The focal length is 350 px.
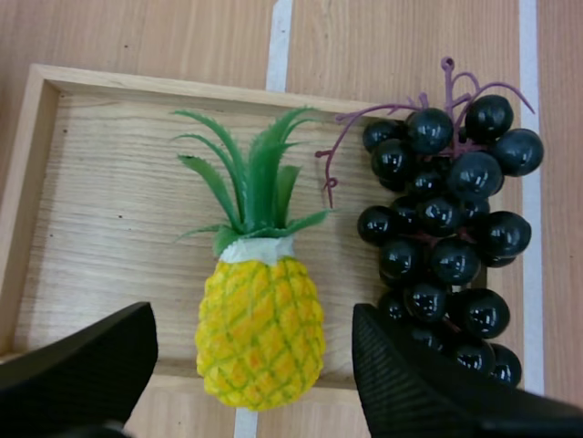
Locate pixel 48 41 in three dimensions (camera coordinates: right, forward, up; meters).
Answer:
(-0.149, 0.213, 0.110)

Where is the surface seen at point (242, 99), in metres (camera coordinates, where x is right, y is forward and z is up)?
(-0.028, 0.190, 0.066)

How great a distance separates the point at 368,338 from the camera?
10.1 centimetres

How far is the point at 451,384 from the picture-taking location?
65 mm

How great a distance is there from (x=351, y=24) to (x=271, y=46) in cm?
5.4

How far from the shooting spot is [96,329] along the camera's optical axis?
0.089 meters

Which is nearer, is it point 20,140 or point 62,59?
point 20,140

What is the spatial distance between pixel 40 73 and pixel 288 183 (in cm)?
14.7

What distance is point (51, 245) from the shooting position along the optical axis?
0.625ft

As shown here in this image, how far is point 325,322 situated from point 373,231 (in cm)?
5.8

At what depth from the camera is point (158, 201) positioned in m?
0.196

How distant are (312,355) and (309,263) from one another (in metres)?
0.061

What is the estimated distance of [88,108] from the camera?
20.0cm

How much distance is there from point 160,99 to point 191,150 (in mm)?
32

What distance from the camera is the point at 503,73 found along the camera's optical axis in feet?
0.746

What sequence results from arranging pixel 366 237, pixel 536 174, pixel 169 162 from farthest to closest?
pixel 536 174, pixel 169 162, pixel 366 237

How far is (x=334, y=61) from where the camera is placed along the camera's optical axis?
22.2 cm

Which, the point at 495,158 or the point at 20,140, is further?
the point at 20,140

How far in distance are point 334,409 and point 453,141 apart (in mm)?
156

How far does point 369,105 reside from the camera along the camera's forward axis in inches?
7.64

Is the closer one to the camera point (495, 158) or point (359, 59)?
point (495, 158)

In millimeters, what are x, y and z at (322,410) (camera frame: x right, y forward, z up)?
(16, 196, -105)

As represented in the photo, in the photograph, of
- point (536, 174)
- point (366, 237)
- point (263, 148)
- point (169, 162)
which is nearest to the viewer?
point (263, 148)
